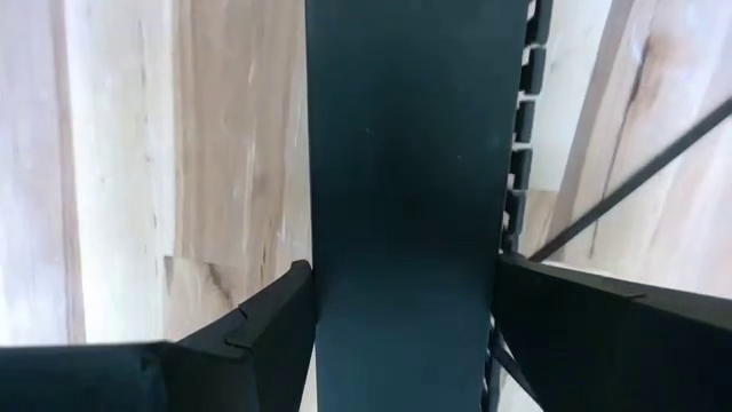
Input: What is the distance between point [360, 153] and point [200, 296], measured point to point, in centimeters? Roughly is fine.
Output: It comes to 14 centimeters.
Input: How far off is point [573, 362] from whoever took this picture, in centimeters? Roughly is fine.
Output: Estimated at 7 centimeters.
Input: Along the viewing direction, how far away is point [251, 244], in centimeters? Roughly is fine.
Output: Roughly 18 centimeters from the viewpoint.
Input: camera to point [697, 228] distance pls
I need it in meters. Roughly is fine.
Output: Maybe 0.16 meters.
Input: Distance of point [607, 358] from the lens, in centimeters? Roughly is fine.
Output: The camera is 6 centimeters from point [607, 358].
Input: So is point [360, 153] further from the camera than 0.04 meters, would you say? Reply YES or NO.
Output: YES
